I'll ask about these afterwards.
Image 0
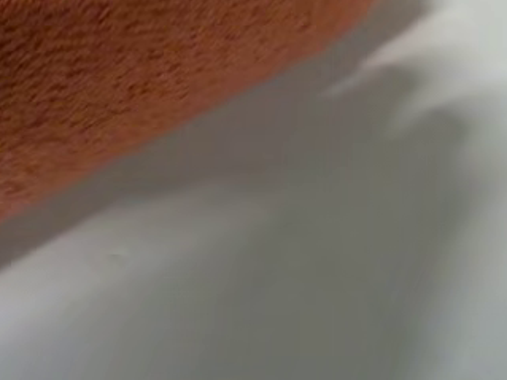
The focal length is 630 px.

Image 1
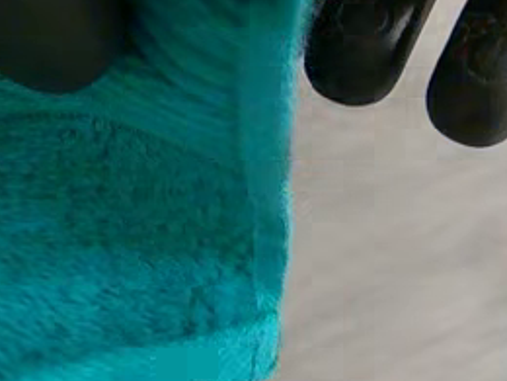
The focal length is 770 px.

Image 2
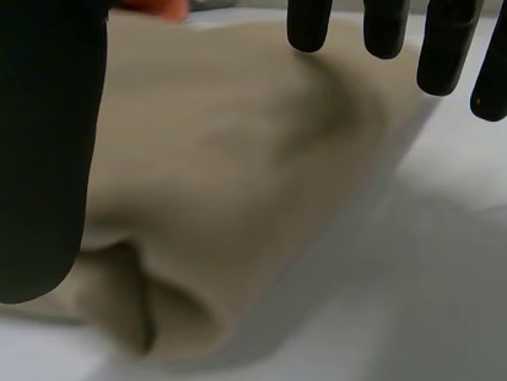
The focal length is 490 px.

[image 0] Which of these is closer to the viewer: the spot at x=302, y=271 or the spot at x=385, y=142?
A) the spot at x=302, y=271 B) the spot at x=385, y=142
A) the spot at x=302, y=271
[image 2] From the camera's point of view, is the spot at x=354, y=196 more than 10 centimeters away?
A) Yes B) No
A) Yes
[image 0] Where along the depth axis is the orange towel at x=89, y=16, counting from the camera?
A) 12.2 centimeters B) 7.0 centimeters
A) 12.2 centimeters
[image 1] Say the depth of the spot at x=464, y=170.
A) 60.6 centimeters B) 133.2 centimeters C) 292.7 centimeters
A) 60.6 centimeters
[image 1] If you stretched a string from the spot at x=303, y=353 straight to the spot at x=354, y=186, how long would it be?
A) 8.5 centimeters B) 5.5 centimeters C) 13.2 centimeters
C) 13.2 centimeters
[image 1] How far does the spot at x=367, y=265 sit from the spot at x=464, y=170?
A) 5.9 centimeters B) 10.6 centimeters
B) 10.6 centimeters
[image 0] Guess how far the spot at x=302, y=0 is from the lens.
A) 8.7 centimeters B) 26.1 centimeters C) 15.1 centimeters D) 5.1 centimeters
C) 15.1 centimeters
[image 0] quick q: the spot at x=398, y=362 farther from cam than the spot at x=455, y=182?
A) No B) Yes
A) No
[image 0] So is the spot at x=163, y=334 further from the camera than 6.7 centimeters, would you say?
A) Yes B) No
A) Yes
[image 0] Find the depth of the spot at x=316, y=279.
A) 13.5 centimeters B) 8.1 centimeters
A) 13.5 centimeters
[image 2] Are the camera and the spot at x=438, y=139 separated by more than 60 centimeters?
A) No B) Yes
A) No
